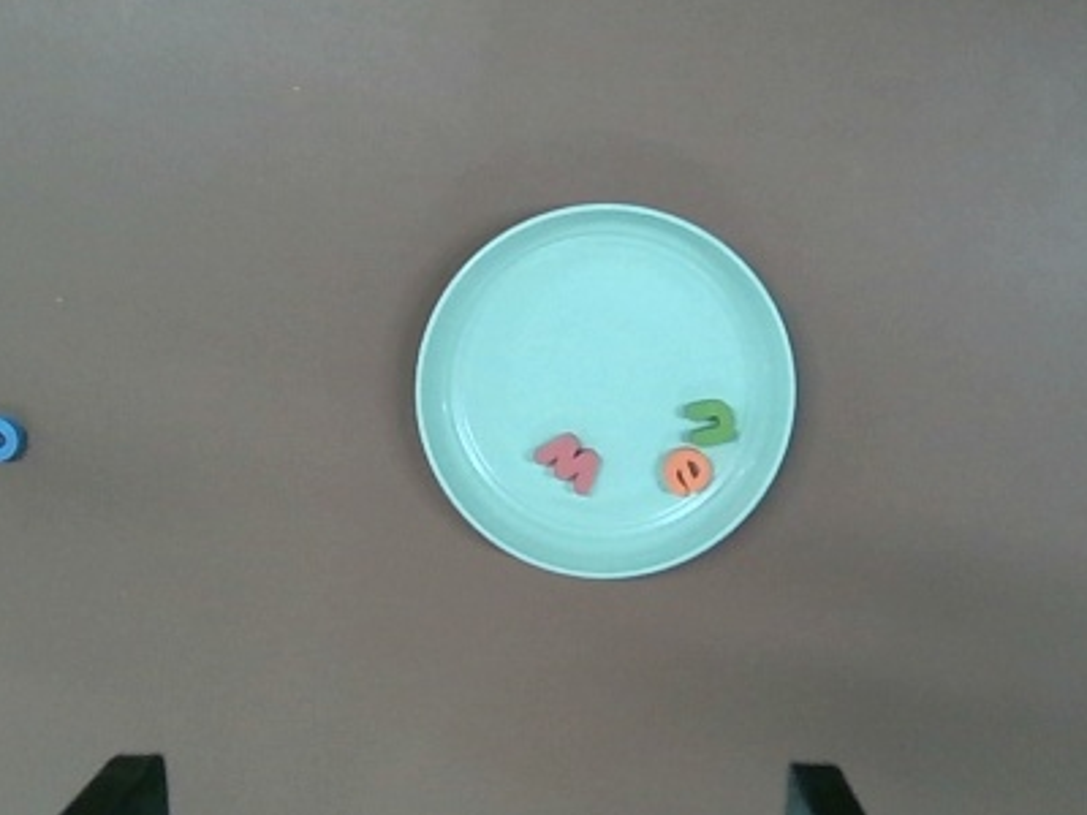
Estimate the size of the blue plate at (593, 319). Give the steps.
True size ~ 19.7 cm
Edges: (417, 391), (794, 391)
Size in the image = 794 - 417 = 377 px
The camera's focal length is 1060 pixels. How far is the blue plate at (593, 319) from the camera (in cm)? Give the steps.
Depth = focal length * true size / size in the image = 1060 * 19.7 / 377 = 55.4 cm
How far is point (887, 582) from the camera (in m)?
0.59
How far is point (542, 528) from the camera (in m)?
0.58
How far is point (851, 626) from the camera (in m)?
0.59
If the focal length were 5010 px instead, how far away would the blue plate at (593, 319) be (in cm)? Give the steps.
Depth = focal length * true size / size in the image = 5010 * 19.7 / 377 = 261.8 cm
